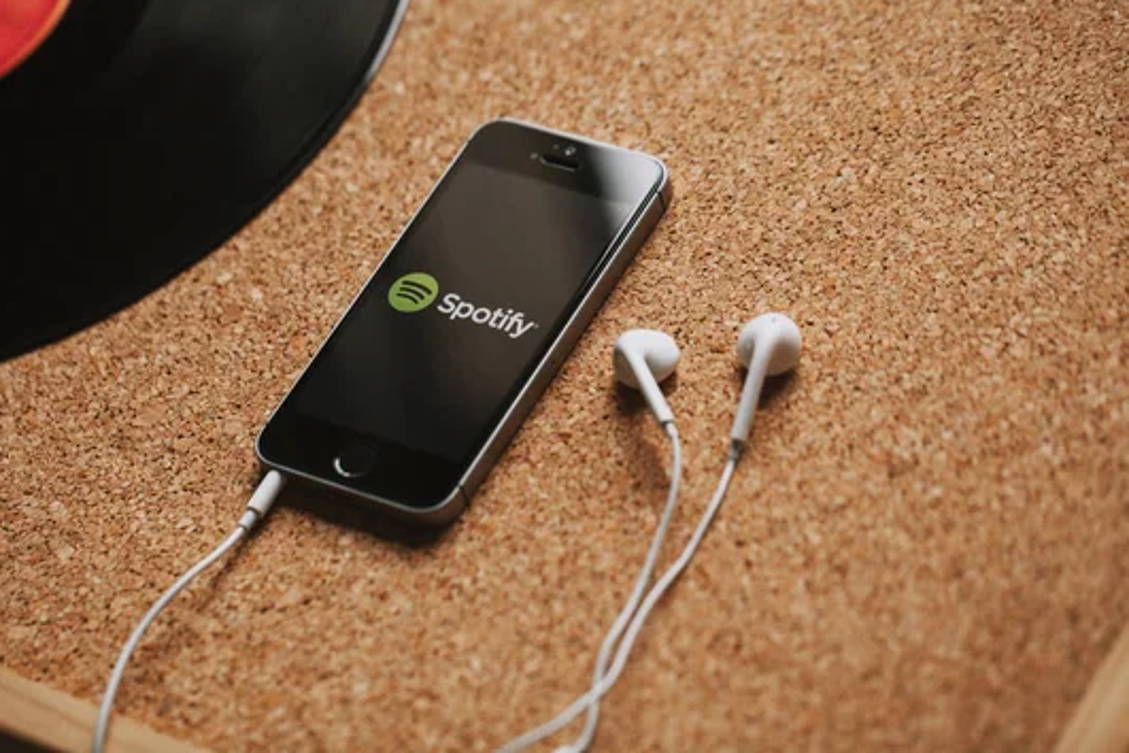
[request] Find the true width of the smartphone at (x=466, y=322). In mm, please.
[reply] 54
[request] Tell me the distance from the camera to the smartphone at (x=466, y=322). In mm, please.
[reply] 494
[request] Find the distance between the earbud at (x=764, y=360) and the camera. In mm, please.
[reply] 469
